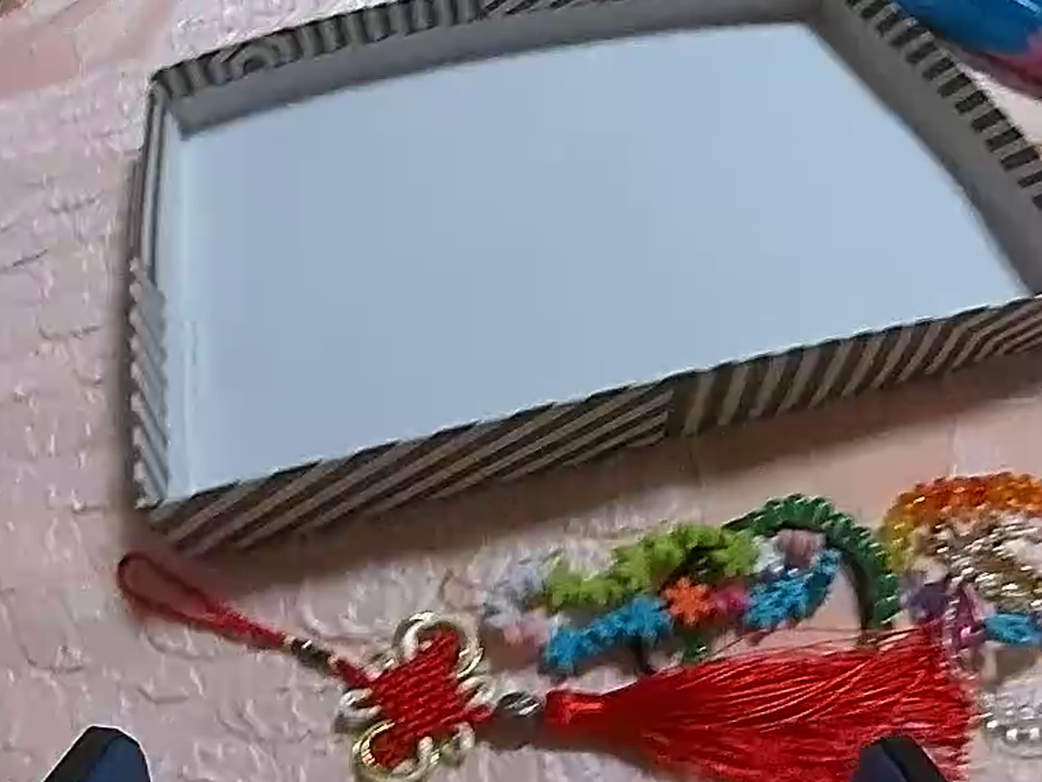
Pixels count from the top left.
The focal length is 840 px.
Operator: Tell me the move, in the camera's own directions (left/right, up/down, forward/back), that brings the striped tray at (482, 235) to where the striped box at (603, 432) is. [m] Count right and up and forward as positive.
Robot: [0.035, -0.077, -0.057]
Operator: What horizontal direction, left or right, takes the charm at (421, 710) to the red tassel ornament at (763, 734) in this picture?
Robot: right
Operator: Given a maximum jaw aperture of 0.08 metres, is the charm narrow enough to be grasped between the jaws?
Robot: Yes.
